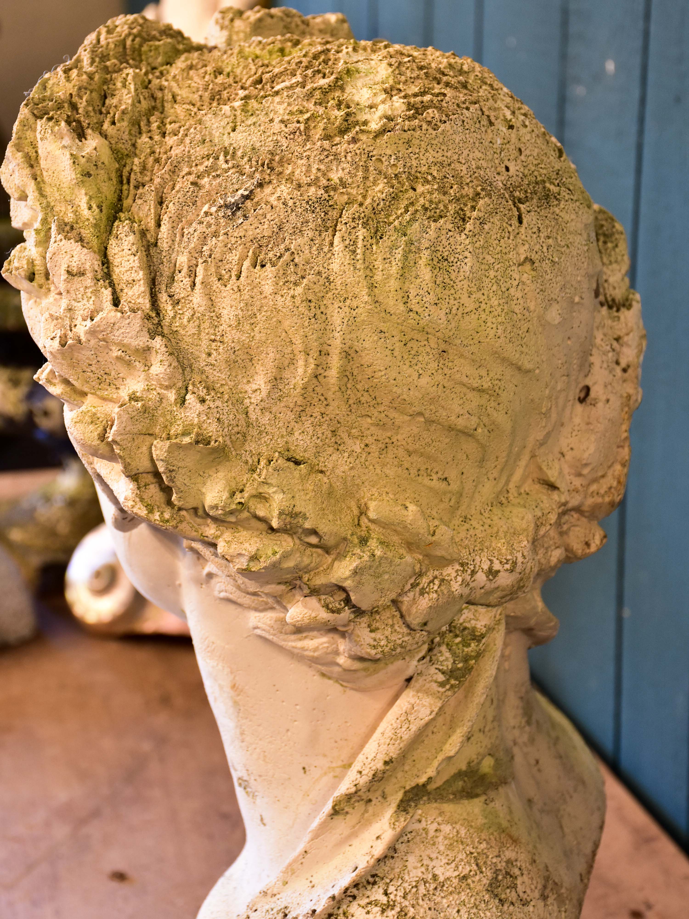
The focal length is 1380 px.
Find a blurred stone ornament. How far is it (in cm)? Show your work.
Location: (111, 594)
Edges: (73, 555), (187, 635)
Span in the image = √((187 − 73)² + (635 − 555)²) = 139 px
Real span ≈ 11.0 cm
Distance = focal length × real span ÷ span in the image = 1380 × 11.0 ÷ 139 = 109.2 cm
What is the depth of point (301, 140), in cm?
52.6
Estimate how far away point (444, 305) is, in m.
0.526
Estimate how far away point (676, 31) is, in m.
0.722
